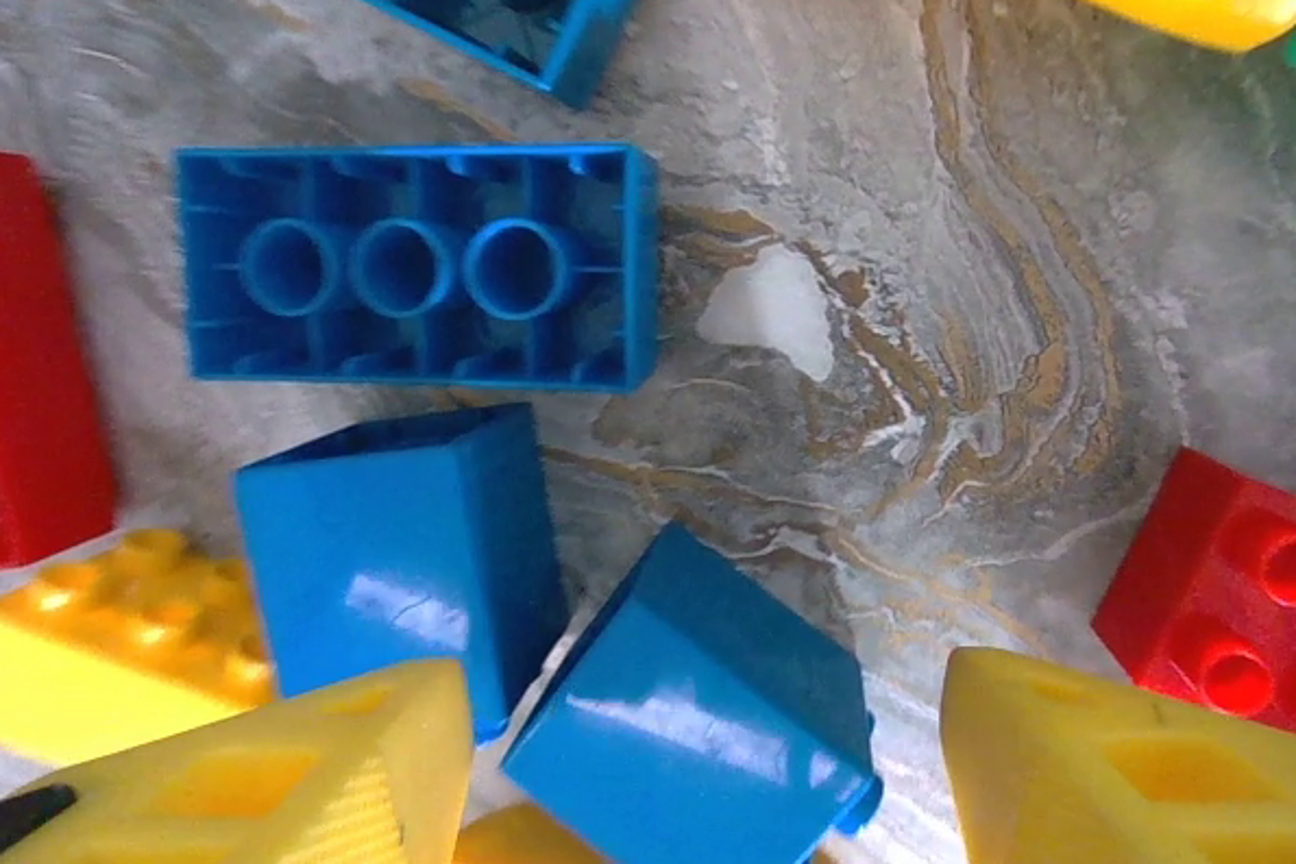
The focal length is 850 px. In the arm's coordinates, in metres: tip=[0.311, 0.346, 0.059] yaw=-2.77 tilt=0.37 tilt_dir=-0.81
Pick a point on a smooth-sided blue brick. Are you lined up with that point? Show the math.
Smooth-sided blue brick: pixel (695, 723)
Where the gripper would land: (725, 635)
Gap right in the picture ≈ -0.004 m
Gap up in the picture ≈ -0.010 m
Picture right, in the arm's axes = (cos(yaw), sin(yaw)) = (cos(-2.77), sin(-2.77)) = (-0.932, -0.363)
Picture up, in the arm's axes = (-sin(yaw), cos(yaw)) = (0.363, -0.932)
Move = gap right × picture right + gap up × picture up = -0.004 × (-0.932, -0.363) + (-0.010) × (0.363, -0.932) = (0.000, 0.011) m
Target = tip + move = (0.311, 0.346) + (0.000, 0.011) = (0.311, 0.357) m
Distance to move = √(0.000² + 0.011²) = 0.011 m
Lined up (within 0.02 m)? 0.011 < 0.02, so yes
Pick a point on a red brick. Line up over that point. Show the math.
Red brick: pixel (1262, 601)
Where the gripper would land: (725, 635)
Gap right in the picture ≈ 0.067 m
Gap up in the picture ≈ 0.004 m
Picture right, in the arm's axes = (cos(yaw), sin(yaw)) = (cos(-2.77), sin(-2.77)) = (-0.932, -0.363)
Picture up, in the arm's axes = (-sin(yaw), cos(yaw)) = (0.363, -0.932)
Move = gap right × picture right + gap up × picture up = 0.067 × (-0.932, -0.363) + 0.004 × (0.363, -0.932) = (-0.061, -0.028) m
Target = tip + move = (0.311, 0.346) + (-0.061, -0.028) = (0.250, 0.318) m
Distance to move = √((-0.061)² + (-0.028)²) = 0.067 m
Lined up before the move (within 0.02 m)? 0.067 ≥ 0.02, so no
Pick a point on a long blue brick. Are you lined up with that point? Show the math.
Long blue brick: pixel (414, 266)
Where the gripper would land: (725, 635)
Gap right in the picture ≈ -0.046 m
Gap up in the picture ≈ 0.048 m
Picture right, in the arm's axes = (cos(yaw), sin(yaw)) = (cos(-2.77), sin(-2.77)) = (-0.932, -0.363)
Picture up, in the arm's axes = (-sin(yaw), cos(yaw)) = (0.363, -0.932)
Move = gap right × picture right + gap up × picture up = -0.046 × (-0.932, -0.363) + 0.048 × (0.363, -0.932) = (0.060, -0.028) m
Target = tip + move = (0.311, 0.346) + (0.060, -0.028) = (0.371, 0.318) m
Distance to move = √(0.060² + (-0.028)²) = 0.066 m
Lined up (within 0.02 m)? 0.066 ≥ 0.02, so no
